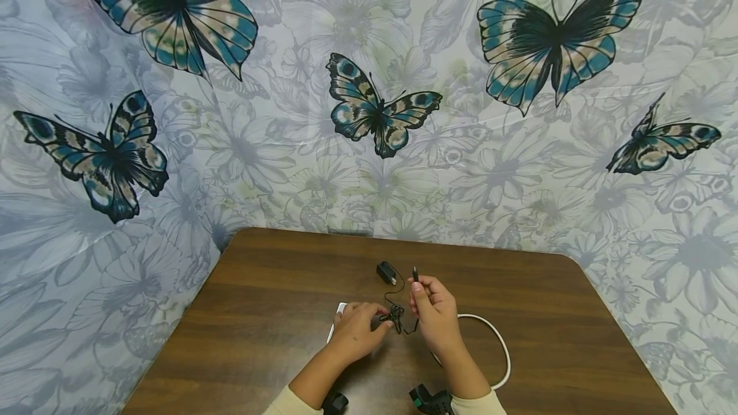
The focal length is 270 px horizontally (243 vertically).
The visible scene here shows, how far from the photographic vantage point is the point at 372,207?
2.434 feet

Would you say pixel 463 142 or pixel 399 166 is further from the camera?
pixel 399 166

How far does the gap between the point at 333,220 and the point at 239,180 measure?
27.7 centimetres

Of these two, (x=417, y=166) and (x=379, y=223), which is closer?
(x=417, y=166)

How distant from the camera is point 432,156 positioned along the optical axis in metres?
0.604

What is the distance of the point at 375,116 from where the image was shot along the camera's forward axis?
1.812 feet

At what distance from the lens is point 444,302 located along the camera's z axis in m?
0.418

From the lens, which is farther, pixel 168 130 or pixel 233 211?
pixel 233 211

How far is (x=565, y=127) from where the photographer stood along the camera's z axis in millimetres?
539

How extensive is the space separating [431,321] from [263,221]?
1.887 feet

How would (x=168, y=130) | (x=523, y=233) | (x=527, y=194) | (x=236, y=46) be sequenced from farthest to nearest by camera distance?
(x=523, y=233), (x=527, y=194), (x=168, y=130), (x=236, y=46)

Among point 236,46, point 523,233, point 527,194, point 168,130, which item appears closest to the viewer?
point 236,46

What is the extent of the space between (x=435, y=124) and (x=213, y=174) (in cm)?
54.4

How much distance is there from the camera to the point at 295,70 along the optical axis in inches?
18.63

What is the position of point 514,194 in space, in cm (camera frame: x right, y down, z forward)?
(35.7, -3.7, 66.2)

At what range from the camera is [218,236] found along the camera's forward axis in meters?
0.754

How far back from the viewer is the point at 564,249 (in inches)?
33.23

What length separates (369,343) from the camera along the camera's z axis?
45.4cm

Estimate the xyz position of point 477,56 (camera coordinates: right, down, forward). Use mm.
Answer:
(180, -282, 448)

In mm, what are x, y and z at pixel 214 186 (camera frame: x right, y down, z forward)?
(-399, -60, 682)

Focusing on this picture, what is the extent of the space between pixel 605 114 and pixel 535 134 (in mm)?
114

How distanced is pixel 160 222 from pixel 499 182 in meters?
0.703

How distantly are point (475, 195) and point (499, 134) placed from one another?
169 millimetres
